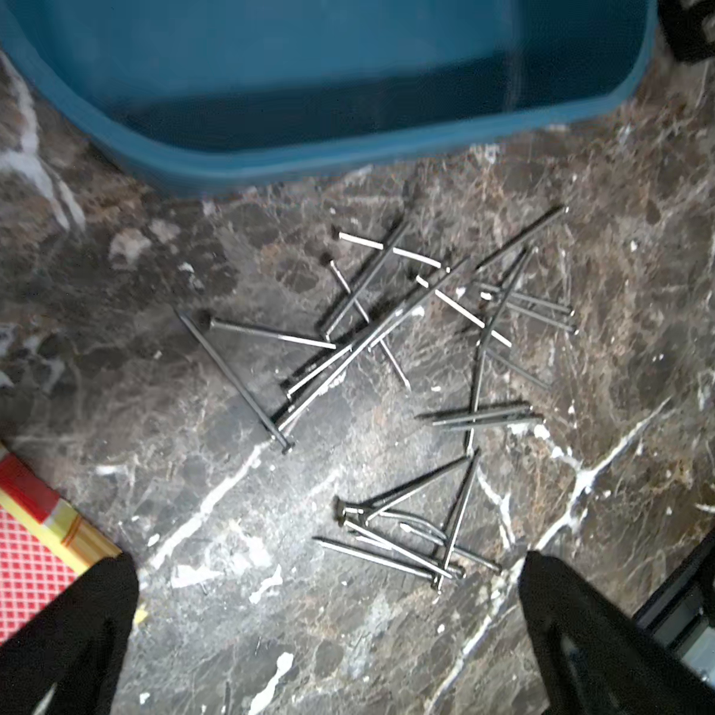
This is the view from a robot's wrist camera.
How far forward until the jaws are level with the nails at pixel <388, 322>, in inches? 4.8 in
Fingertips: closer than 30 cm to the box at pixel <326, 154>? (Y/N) Y
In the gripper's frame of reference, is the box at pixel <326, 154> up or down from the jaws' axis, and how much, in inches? 3.2 in up
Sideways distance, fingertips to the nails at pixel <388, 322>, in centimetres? 2.9 cm to the right
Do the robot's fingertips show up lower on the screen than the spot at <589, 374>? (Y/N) Y
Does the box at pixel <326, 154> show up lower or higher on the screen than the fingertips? higher
